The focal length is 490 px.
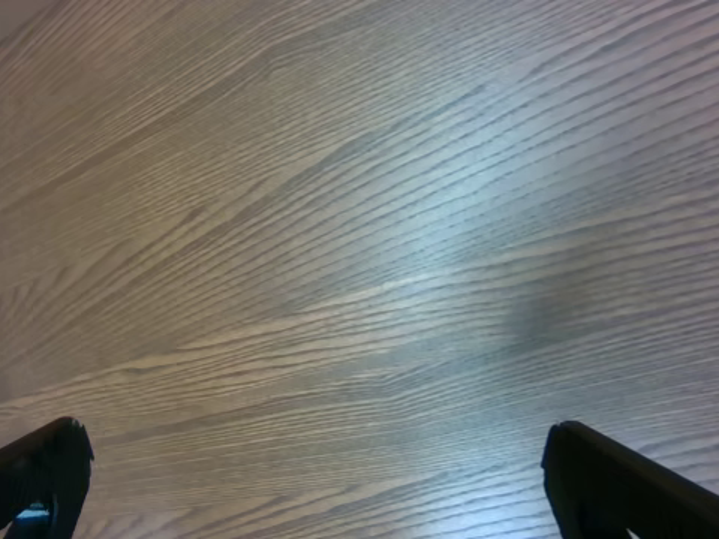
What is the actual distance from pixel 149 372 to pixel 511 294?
358 mm

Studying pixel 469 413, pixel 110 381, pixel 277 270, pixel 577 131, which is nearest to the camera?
pixel 577 131

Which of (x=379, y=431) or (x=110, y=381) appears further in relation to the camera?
(x=110, y=381)

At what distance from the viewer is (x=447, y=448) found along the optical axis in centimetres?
40.5

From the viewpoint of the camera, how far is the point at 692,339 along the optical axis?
0.35 meters

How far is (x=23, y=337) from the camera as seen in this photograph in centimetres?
53.0

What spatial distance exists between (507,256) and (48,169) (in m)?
0.47

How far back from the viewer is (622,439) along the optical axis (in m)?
0.37

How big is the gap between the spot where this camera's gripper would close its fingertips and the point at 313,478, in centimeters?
38.4

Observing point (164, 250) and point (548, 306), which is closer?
point (548, 306)

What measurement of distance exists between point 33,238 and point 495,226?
0.48 meters

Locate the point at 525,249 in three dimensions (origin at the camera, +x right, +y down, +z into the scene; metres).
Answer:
(0.122, -0.015, 0.372)

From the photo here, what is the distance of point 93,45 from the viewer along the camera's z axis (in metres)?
0.46

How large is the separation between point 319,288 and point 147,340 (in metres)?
0.20

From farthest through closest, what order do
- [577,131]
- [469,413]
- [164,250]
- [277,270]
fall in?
[164,250] → [277,270] → [469,413] → [577,131]

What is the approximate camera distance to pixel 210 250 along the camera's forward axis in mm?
447

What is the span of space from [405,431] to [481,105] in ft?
0.88

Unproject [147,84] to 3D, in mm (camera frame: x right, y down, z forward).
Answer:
(-203, -177, 447)

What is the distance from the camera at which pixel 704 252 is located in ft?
1.12

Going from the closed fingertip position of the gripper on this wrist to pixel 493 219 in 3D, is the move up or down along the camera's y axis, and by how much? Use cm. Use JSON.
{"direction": "up", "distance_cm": 7.2}

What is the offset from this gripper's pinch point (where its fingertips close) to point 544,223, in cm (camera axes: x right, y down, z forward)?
(14.3, -6.8, 27.2)

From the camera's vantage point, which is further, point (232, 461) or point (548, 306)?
point (232, 461)

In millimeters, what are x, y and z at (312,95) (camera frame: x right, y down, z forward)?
(-40, -146, 404)

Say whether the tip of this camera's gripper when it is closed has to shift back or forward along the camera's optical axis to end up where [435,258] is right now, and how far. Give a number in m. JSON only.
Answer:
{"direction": "forward", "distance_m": 0.296}

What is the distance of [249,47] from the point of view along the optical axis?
414mm

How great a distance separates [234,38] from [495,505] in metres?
0.45

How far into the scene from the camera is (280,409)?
445mm
